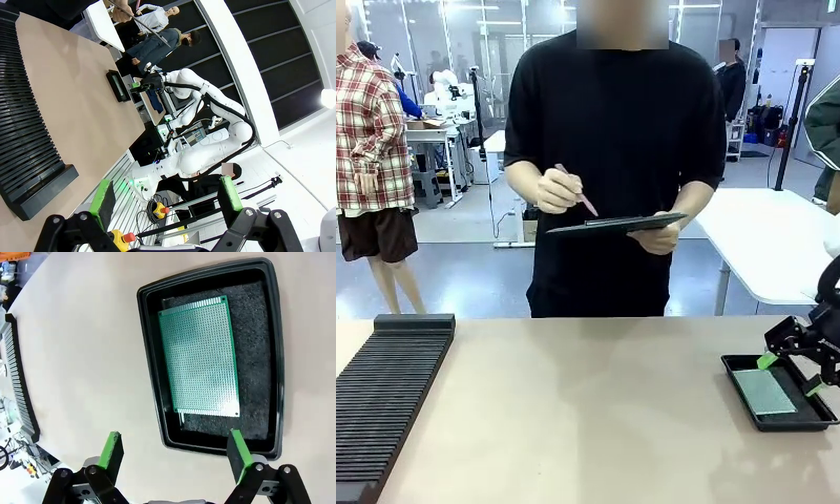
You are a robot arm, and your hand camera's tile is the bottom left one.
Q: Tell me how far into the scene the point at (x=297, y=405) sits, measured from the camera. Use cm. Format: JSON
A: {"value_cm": 16.0}
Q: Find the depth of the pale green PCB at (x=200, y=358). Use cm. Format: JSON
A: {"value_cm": 19.3}
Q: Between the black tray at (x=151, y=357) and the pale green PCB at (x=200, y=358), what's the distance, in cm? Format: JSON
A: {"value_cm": 5.3}
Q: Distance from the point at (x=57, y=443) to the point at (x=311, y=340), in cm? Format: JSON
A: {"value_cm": 65.3}
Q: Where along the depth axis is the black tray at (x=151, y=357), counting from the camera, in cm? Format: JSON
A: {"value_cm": 20.4}
